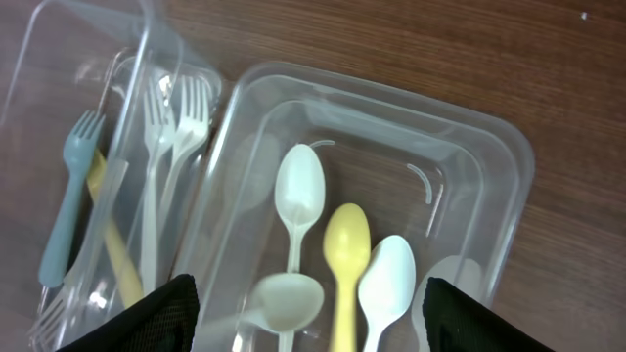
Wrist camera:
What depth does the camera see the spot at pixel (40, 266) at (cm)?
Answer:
27.2 cm
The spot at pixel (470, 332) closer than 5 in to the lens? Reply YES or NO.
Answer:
YES
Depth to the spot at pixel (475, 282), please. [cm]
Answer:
21.6 cm
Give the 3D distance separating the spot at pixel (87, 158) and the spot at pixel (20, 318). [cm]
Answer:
16.4 cm
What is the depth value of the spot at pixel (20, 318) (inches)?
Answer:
11.2 in
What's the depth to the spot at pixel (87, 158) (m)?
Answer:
0.257 m
